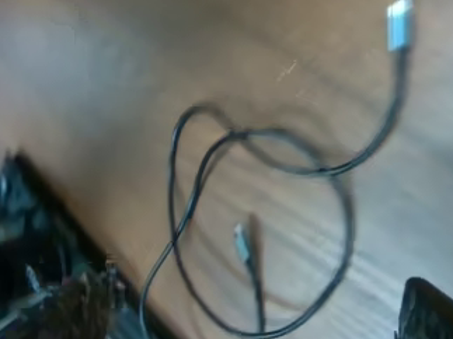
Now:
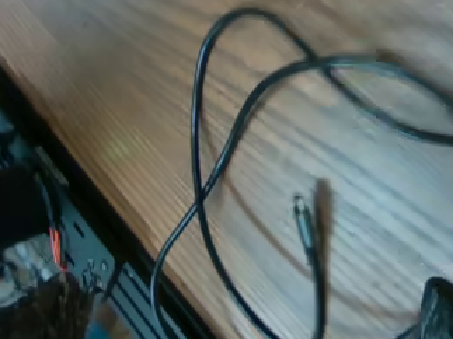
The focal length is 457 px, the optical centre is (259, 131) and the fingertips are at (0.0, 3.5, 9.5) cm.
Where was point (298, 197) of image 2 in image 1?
[238, 228]
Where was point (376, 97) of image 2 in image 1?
[274, 154]
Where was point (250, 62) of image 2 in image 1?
[204, 142]
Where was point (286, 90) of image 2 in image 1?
[226, 157]
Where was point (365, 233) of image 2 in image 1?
[280, 245]
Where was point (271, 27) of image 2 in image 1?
[214, 118]
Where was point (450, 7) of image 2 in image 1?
[308, 99]
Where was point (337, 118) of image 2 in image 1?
[256, 171]
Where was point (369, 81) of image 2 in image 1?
[270, 146]
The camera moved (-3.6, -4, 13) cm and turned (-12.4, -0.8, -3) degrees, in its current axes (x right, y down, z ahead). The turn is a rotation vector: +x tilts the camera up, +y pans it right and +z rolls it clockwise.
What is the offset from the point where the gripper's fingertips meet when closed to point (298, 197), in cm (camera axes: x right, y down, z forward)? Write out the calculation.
Same point in image 1: (238, 228)
Lens distortion: small
With the camera's turn undone = (238, 228) rotated by (12.4, 0.8, 3) degrees = (242, 127)
Parallax in y = 127 - 197 = -70 px
Pixels from centre = 127 - 131 = -4 px
Depth = (focal length · move down - pixels from centre · move ahead) / parallax = (457 · (-4) - (-4) · 13) / (-70) = (-1828 - (-52)) / (-70) = -1776 / (-70) = 25.4 cm
Right of the camera = (x - centre x) · depth / focal length = (298 - 259) · 25.4 / 457 = 2.2 cm
Down from the camera = (y - centre y) · depth / focal length = (197 - 131) · 25.4 / 457 = 3.7 cm
From the fingertips = (right, down, depth) - fingertips = (2.2, 3.7, 25.4) - (0.0, 3.5, 9.5) = (2.2, 0.2, 15.9) cm
Between the fingers? no
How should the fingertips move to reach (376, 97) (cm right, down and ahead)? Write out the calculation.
Same point in image 1: (274, 154)
Lens distortion: small
With the camera's turn undone = (274, 154) rotated by (12.4, 0.8, 3) degrees = (282, 55)
Parallax in x = 282 - 376 = -94 px
Pixels from centre = 282 - 259 = 23 px
Depth = (focal length · move right - pixels from centre · move ahead) / parallax = (457 · (-3.6) - 23 · 13) / (-94) = (-1645.2 - 299) / (-94) = -1944.2 / (-94) = 20.7 cm
Right of the camera = (x - centre x) · depth / focal length = (376 - 259) · 20.7 / 457 = 5.3 cm
Down from the camera = (y - centre y) · depth / focal length = (97 - 131) · 20.7 / 457 = -1.5 cm
From the fingertips = (right, down, depth) - fingertips = (5.3, -1.5, 20.7) - (0.0, 3.5, 9.5) = (5.3, -5.0, 11.2) cm
Between the fingers? no
